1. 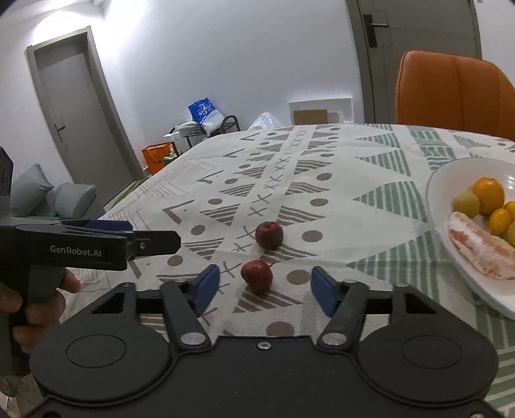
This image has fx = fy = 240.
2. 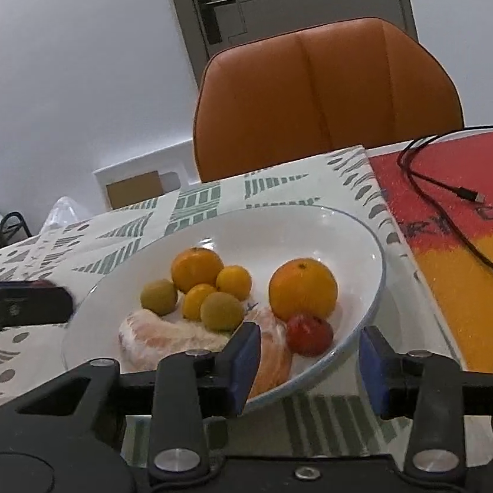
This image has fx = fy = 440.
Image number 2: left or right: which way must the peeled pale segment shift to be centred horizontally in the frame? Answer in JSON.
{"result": "right"}
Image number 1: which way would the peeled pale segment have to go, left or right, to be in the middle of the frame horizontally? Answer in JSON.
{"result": "left"}
